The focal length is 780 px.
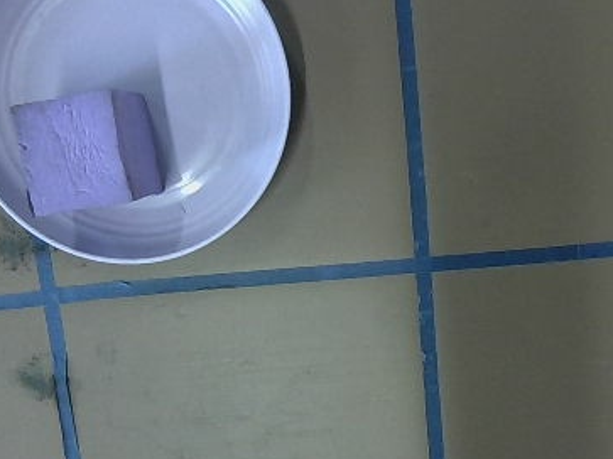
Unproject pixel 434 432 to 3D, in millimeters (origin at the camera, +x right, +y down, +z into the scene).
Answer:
(83, 132, 498)

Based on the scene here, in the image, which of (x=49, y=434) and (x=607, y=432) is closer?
(x=607, y=432)

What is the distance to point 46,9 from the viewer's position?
1.597 feet

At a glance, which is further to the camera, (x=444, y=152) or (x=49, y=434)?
(x=49, y=434)

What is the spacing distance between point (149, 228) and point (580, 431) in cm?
30.2

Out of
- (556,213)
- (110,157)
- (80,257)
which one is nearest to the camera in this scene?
(110,157)

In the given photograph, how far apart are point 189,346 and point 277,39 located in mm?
200

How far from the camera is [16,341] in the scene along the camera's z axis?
52.0cm

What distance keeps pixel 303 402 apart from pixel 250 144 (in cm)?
16.8

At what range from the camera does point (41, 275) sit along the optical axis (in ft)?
1.684

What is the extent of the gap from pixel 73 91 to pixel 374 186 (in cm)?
19.2

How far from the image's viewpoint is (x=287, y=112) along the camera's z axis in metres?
0.460

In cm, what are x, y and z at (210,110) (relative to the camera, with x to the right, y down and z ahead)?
(-5.8, -7.2, 48.7)

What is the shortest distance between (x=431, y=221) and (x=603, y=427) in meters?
0.175

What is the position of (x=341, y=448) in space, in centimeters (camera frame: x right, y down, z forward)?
(2.3, 14.3, 50.5)

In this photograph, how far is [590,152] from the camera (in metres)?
0.467

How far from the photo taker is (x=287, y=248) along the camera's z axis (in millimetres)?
494

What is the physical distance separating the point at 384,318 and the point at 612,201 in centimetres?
15.9

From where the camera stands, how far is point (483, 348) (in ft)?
1.600

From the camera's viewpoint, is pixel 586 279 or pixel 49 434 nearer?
pixel 586 279

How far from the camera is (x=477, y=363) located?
489 millimetres

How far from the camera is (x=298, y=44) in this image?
479 millimetres

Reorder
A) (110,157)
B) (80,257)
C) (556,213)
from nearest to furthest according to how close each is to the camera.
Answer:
(110,157)
(556,213)
(80,257)
